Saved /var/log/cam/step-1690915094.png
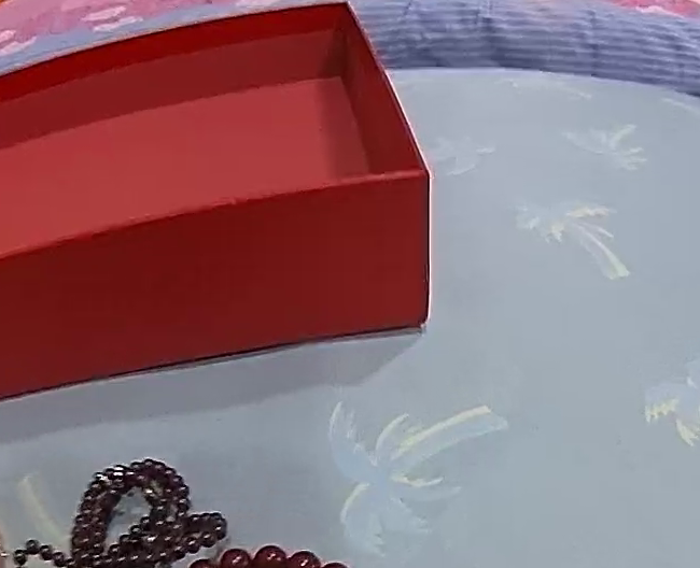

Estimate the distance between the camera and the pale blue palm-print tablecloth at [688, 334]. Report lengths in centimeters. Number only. 18.8
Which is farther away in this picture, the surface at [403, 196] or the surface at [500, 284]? surface at [500, 284]
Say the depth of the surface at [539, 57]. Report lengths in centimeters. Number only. 41.2
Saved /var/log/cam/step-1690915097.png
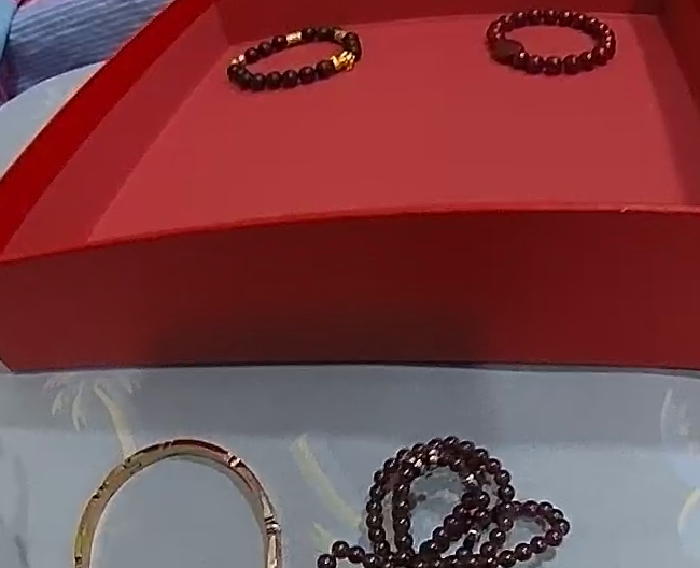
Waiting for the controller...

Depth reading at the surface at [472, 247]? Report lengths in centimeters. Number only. 13.6
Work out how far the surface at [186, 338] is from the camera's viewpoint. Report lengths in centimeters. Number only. 17.9
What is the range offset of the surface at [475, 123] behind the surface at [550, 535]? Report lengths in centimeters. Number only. 12.5
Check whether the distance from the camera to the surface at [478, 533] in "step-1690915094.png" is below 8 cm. no
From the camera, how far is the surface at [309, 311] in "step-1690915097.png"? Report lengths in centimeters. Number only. 16.2
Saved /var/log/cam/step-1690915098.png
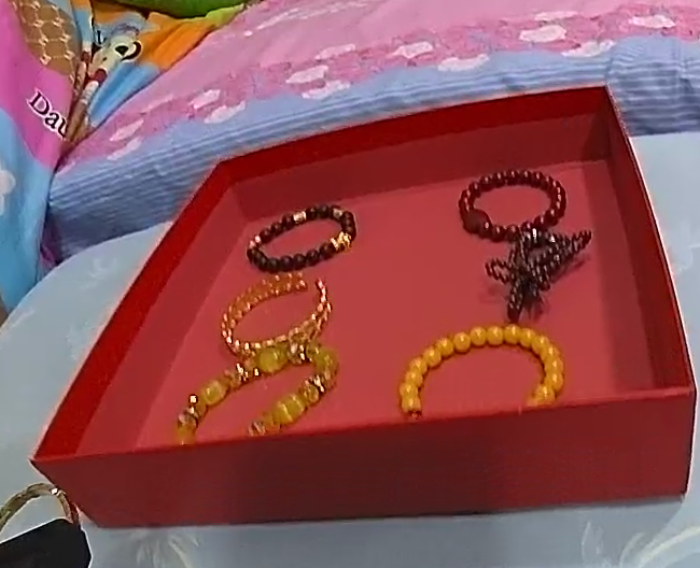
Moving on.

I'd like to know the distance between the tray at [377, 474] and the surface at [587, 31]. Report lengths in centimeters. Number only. 42.2
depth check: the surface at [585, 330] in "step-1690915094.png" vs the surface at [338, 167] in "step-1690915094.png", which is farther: surface at [338, 167] in "step-1690915094.png"
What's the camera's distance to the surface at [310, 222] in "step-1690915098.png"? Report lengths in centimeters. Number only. 41.7
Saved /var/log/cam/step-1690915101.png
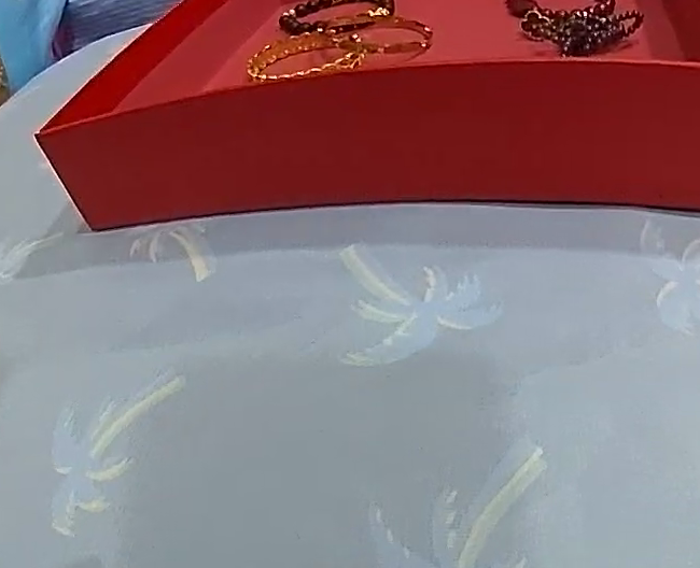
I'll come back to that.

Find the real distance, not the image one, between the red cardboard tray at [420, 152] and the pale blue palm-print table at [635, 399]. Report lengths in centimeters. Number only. 9.9
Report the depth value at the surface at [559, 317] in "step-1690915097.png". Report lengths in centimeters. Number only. 14.6
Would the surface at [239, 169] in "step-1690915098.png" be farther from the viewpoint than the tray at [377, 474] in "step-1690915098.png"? yes
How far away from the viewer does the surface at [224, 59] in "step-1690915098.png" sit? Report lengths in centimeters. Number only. 72.4
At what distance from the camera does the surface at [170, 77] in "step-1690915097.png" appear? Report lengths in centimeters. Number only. 31.3
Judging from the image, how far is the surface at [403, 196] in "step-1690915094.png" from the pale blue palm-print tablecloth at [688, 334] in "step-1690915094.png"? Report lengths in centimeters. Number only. 9.9
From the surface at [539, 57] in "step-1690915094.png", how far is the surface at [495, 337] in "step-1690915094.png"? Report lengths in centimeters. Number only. 28.6
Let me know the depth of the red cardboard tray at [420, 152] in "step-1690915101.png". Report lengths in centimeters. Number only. 20.2
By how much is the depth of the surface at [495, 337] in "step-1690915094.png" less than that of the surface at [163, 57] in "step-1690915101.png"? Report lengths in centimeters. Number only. 11.0
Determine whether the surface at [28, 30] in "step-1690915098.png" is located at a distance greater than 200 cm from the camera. no
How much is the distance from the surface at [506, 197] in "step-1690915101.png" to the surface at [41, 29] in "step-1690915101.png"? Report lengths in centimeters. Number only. 48.9
